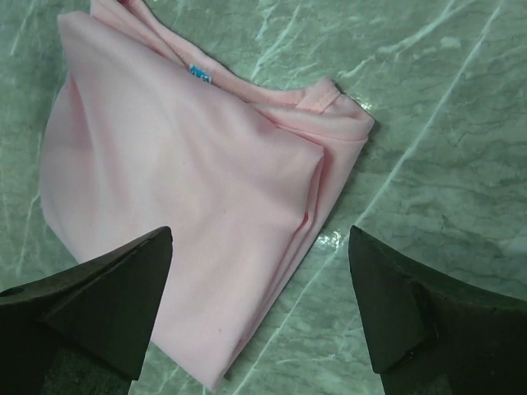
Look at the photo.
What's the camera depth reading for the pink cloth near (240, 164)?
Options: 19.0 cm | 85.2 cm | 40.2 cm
19.0 cm
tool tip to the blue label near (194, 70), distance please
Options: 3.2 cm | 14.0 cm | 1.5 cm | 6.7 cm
14.0 cm
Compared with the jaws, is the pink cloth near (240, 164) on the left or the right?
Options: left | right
left
